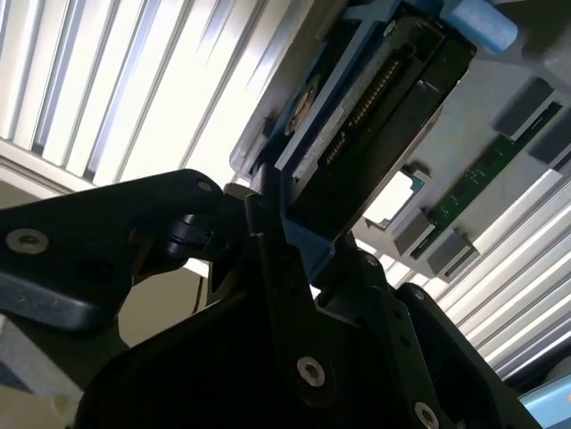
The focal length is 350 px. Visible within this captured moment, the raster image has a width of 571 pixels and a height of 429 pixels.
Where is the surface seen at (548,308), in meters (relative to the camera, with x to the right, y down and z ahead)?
(0.251, 0.090, 0.332)

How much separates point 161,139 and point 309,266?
18.8 centimetres

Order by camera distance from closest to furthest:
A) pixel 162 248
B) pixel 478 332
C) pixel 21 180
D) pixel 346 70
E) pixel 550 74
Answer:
pixel 162 248 → pixel 346 70 → pixel 550 74 → pixel 21 180 → pixel 478 332

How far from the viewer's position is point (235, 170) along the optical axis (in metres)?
0.261

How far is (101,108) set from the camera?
9.94 inches

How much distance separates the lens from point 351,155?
0.380ft

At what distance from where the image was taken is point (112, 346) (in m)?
0.065

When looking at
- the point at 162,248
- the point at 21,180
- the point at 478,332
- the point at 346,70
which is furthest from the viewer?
the point at 478,332

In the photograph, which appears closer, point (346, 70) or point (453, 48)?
point (453, 48)

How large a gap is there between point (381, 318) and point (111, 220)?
0.069 metres

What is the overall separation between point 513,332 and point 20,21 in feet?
1.580

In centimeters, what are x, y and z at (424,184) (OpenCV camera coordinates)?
(10.2, -2.2, 25.8)

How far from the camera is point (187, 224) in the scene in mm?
101

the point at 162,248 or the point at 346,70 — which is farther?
the point at 346,70

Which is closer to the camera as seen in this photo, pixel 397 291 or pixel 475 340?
pixel 397 291

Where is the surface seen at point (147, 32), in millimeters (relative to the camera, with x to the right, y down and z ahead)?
(-89, -118, 228)

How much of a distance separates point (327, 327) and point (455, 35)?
0.094 m

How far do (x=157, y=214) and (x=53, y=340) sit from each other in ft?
0.126

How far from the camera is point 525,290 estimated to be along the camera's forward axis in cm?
32.2

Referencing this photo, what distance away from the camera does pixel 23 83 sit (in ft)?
0.805

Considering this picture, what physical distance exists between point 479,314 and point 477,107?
0.666 feet

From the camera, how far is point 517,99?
0.235 m

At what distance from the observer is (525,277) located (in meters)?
0.315
